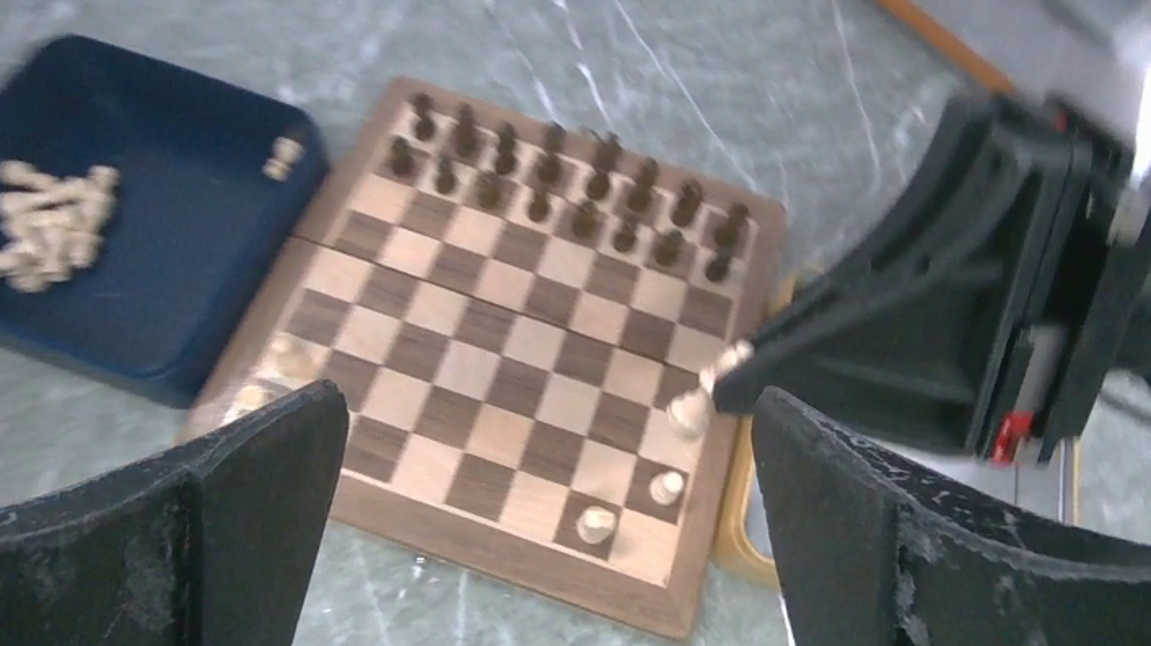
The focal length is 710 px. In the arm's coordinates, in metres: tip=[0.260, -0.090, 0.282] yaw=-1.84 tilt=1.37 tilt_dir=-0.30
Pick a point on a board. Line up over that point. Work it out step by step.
Board: at (508, 339)
Where the gripper would land: (503, 558)
Offset right in the picture ~ -0.004 m
Offset up in the picture ~ 0.122 m
Picture right, in the arm's axes = (cos(yaw), sin(yaw)) = (cos(-1.84), sin(-1.84)) = (-0.266, -0.964)
Picture up, in the arm's axes = (-sin(yaw), cos(yaw)) = (0.964, -0.266)
Move = offset right * picture right + offset up * picture up = -0.004 * (-0.266, -0.964) + 0.122 * (0.964, -0.266) = (0.119, -0.029) m
New position = tip + move = (0.260, -0.090) + (0.119, -0.029) = (0.379, -0.119) m
Length of the move = sqrt(0.119**2 + (-0.029)**2) = 0.122 m
Lined up already (within 0.02 m)? 0.122 >= 0.02, so no
